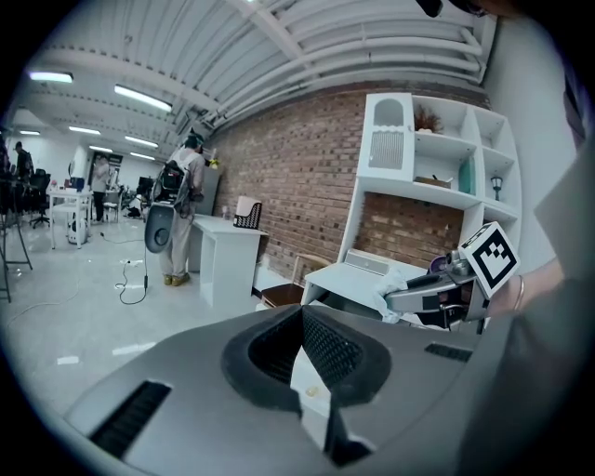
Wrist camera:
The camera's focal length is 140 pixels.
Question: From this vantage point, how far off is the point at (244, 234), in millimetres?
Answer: 1211 millimetres

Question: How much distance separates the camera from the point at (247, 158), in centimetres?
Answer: 176 centimetres

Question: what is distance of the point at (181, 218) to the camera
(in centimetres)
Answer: 111 centimetres

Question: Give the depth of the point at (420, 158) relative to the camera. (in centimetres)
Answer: 71 centimetres

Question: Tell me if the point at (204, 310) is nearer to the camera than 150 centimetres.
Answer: yes

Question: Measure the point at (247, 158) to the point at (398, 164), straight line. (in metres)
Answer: 1.84 metres

